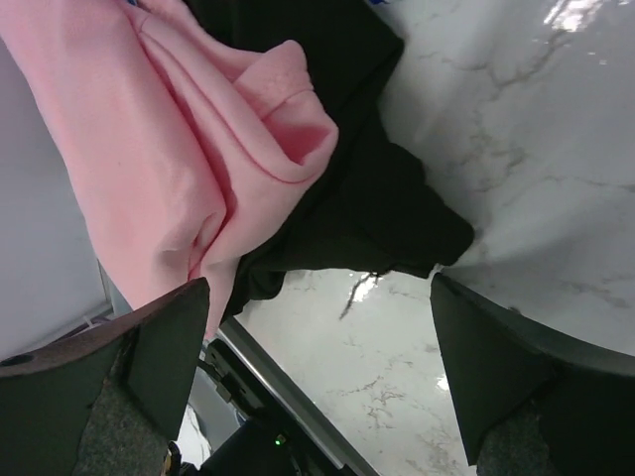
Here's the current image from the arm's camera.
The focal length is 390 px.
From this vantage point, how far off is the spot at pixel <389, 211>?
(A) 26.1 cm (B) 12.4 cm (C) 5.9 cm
B
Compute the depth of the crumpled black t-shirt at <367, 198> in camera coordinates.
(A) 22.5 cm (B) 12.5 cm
B
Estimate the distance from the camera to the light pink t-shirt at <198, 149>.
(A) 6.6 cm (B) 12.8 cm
B
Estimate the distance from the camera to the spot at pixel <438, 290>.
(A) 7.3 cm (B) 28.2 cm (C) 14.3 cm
C
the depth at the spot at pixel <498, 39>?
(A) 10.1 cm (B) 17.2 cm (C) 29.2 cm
A
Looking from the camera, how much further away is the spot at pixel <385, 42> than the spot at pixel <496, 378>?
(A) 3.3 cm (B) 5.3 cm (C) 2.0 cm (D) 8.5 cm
C
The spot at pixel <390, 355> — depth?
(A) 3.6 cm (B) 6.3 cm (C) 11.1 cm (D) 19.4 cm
D
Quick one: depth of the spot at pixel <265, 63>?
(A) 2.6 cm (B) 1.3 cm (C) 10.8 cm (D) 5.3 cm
C
